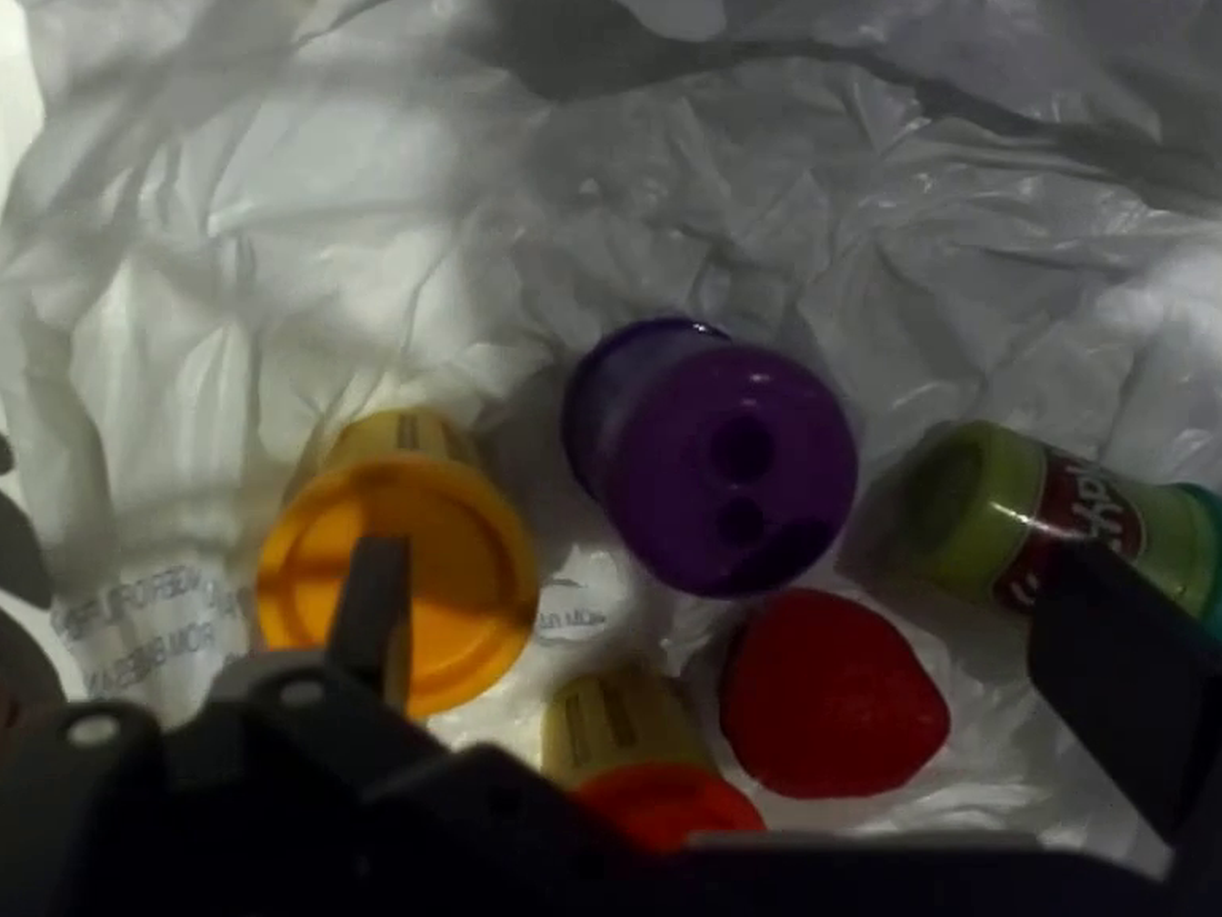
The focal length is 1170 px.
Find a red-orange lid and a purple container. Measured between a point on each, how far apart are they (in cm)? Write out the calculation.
Red-orange lid: at (672, 808), depth ≈ 23.0 cm
Purple container: at (734, 464), depth ≈ 19.7 cm
Gap in the image plane ≈ 6.9 cm
Depth gap = 23.0 - 19.7 = 3.3 cm
Distance = √(gap in the image plane² + depth gap²) = √(6.9² + 3.3²) = 7.6 cm
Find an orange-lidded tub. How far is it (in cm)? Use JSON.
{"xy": [479, 537], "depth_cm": 21.0}
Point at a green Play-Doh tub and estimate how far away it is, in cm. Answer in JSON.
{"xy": [955, 499], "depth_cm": 24.2}
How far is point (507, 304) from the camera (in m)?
0.244
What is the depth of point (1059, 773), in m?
0.279
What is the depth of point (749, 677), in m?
0.250
